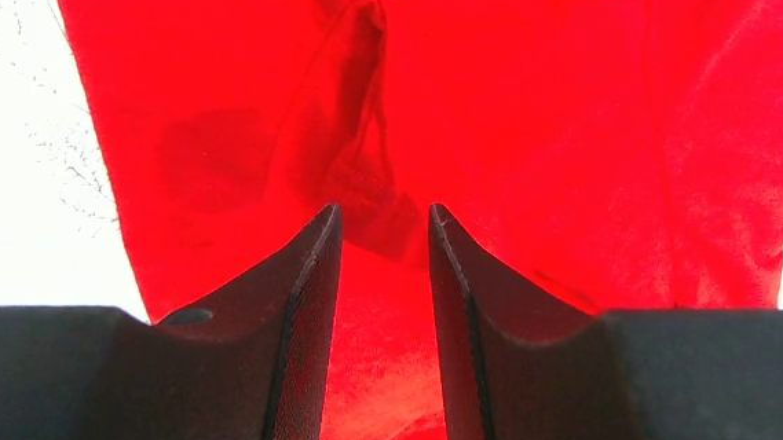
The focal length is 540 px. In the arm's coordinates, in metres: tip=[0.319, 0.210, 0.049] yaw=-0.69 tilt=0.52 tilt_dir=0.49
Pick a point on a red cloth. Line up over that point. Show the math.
Red cloth: pixel (585, 69)
Spot straight below the gripper: (373, 189)
Gap right in the picture ≈ 0.069 m
Gap up in the picture ≈ 0.032 m
Picture right, in the arm's axes = (cos(yaw), sin(yaw)) = (cos(-0.69), sin(-0.69)) = (0.771, -0.637)
Picture up, in the arm's axes = (-sin(yaw), cos(yaw)) = (0.637, 0.771)
Move = gap right · picture right + gap up · picture up = 0.069 · (0.771, -0.637) + 0.032 · (0.637, 0.771) = (0.074, -0.019) m
New position = tip + move = (0.319, 0.210) + (0.074, -0.019) = (0.393, 0.191) m
Distance to move = √(0.074² + (-0.019)²) = 0.076 m
Lined up before the move (within 0.02 m)? 0.076 ≥ 0.02, so no
